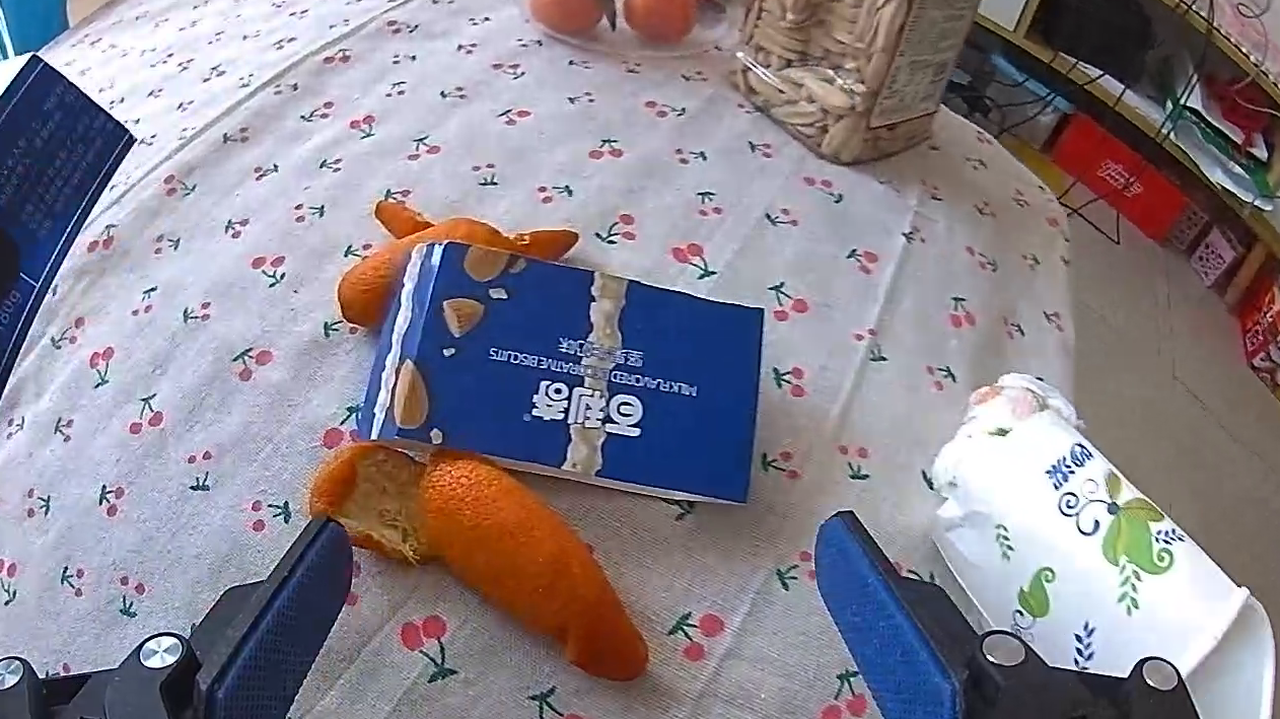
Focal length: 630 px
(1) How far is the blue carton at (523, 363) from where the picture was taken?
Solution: 0.158 m
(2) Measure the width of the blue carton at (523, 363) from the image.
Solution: 0.054 m
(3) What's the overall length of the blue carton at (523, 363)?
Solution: 0.103 m
